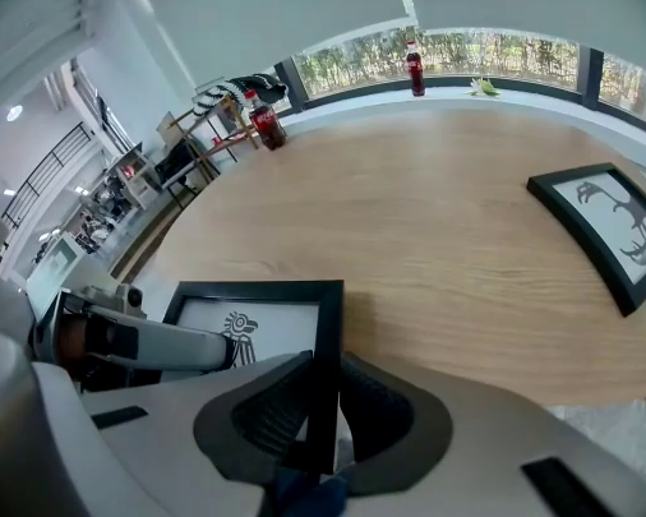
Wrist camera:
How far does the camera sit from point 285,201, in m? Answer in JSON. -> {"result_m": 0.271}
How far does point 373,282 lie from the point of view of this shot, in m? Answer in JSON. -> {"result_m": 0.145}
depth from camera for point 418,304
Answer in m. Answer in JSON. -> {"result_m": 0.123}
